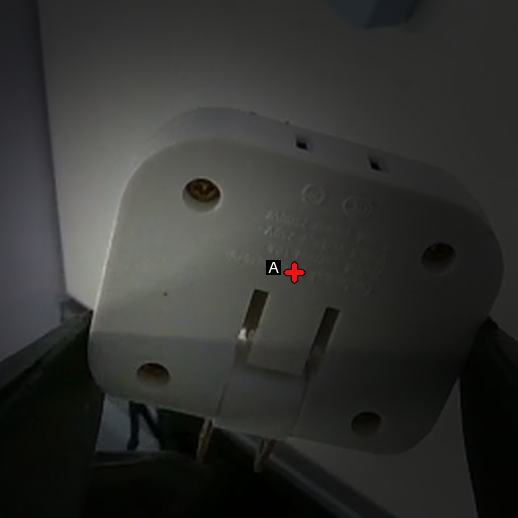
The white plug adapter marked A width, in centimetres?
6.3 centimeters
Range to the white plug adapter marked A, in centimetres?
12.7 centimeters
